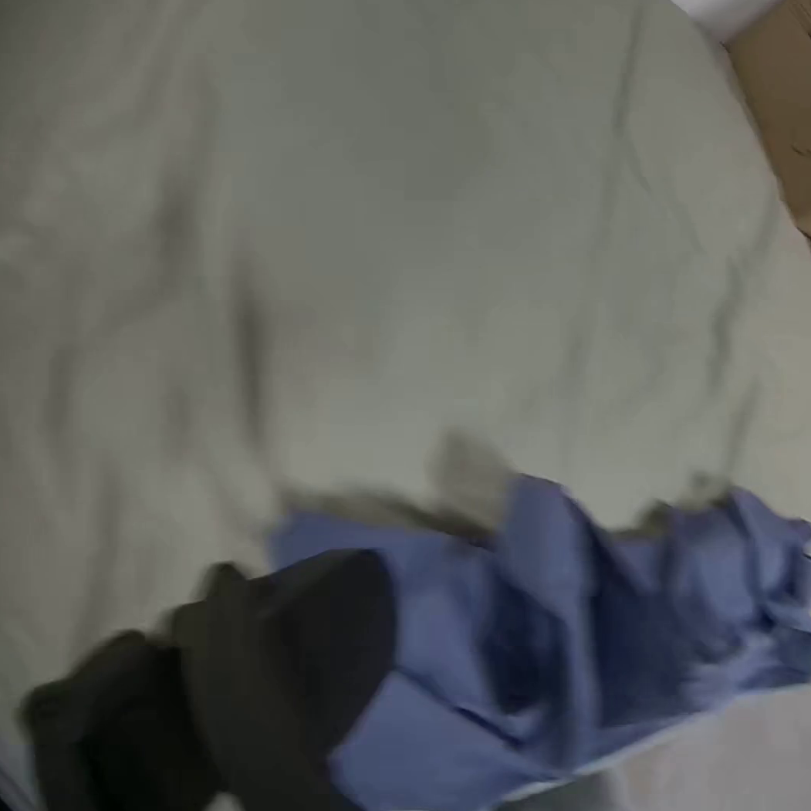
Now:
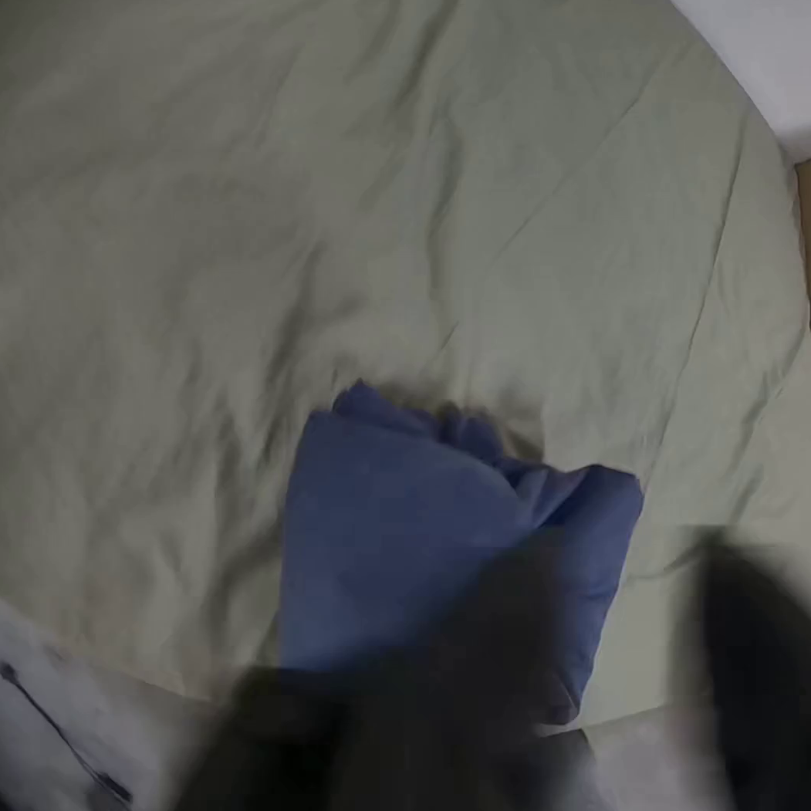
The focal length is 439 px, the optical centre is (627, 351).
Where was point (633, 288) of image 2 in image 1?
[488, 198]
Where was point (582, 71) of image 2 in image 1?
out of view
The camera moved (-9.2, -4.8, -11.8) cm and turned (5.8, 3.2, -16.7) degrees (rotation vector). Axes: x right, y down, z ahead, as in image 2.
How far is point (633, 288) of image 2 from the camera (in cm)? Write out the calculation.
Match in image 1: (488, 198)
Lens distortion: too large to triangulate
Depth by eye ≈ 42.2 cm
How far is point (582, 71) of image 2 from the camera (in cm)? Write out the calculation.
Match in image 1: out of view, so can't triangulate
Depth by eye ≈ 43.9 cm
